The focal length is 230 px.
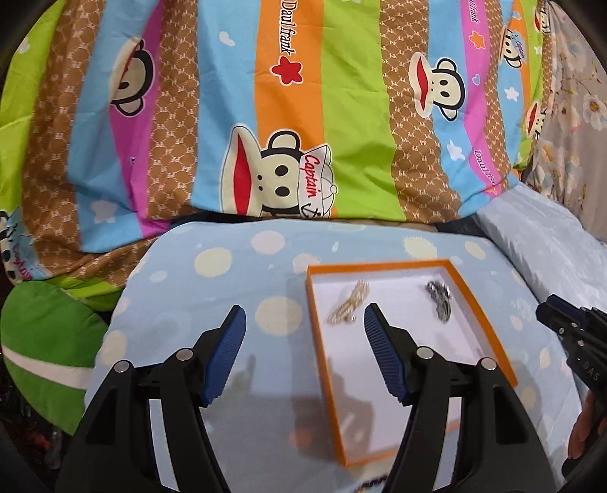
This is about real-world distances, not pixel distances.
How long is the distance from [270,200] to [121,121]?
0.370 meters

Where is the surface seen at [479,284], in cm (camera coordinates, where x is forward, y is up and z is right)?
(28.8, -6.0, 27.9)

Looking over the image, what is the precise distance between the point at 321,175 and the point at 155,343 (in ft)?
1.254

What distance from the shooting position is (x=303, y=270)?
0.959 feet

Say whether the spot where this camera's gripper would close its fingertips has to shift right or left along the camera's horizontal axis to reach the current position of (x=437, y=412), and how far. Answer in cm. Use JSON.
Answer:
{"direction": "right", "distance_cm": 3.8}

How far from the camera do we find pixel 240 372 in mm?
187

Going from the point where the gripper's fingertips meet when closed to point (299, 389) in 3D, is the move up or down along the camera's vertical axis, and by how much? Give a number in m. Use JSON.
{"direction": "down", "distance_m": 0.093}

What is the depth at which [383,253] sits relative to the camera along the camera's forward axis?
12.99 inches

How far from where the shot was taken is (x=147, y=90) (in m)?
0.333

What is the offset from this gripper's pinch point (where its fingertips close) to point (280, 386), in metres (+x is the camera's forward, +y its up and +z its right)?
(0.051, -0.090, -0.020)

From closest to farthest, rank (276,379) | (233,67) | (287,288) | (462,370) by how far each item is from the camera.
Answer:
(462,370)
(276,379)
(287,288)
(233,67)

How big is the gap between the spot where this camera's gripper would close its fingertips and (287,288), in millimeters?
139

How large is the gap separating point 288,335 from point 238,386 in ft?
0.238

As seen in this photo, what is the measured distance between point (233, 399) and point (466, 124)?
0.763 metres

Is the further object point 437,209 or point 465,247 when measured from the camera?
point 437,209

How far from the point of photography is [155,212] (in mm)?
384

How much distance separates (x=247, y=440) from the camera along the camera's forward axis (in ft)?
0.455

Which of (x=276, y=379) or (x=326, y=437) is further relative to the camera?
(x=276, y=379)

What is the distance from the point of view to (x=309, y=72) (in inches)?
14.27

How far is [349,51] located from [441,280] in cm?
47.6

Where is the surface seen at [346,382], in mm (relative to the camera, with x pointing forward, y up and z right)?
(186, -124, 40)

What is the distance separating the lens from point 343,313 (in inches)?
9.32

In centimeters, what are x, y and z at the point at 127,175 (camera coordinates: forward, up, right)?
(36.0, 14.6, -35.8)

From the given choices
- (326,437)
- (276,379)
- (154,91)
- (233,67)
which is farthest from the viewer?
(154,91)

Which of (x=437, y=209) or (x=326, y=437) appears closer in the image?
(x=326, y=437)

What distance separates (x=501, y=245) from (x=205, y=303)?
54.0cm

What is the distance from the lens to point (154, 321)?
8.33 inches
